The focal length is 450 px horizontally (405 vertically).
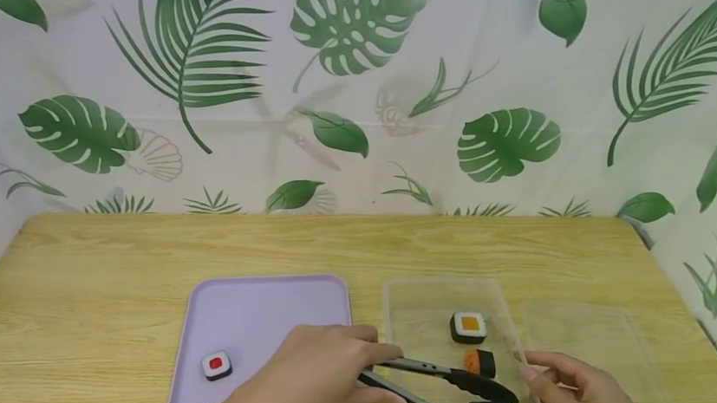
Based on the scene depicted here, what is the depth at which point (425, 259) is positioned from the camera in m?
0.685

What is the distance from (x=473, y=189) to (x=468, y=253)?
0.378 ft

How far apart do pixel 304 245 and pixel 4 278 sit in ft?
1.438

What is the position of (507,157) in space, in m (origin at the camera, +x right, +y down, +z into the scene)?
(0.216, -0.070, 0.668)

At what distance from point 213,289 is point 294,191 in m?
0.214

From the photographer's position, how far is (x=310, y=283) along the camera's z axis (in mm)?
626

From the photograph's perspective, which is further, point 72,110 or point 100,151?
point 100,151

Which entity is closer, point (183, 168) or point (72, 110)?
point (72, 110)

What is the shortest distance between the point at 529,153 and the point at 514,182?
0.066 metres

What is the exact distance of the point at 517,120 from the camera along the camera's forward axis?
0.618 m

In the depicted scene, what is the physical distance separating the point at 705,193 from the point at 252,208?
0.647m

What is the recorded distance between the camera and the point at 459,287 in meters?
0.635

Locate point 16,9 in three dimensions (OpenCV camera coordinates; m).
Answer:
(-0.362, -0.225, 0.472)

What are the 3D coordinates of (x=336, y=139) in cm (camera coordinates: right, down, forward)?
(-3.1, -9.5, 63.2)

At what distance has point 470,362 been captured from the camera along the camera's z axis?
21.13 inches

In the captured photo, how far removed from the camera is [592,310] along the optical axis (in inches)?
24.89

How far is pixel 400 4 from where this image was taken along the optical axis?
50.0 cm

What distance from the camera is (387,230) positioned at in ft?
2.390

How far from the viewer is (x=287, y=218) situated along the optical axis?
0.740 m

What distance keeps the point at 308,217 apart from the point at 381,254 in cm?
14.5
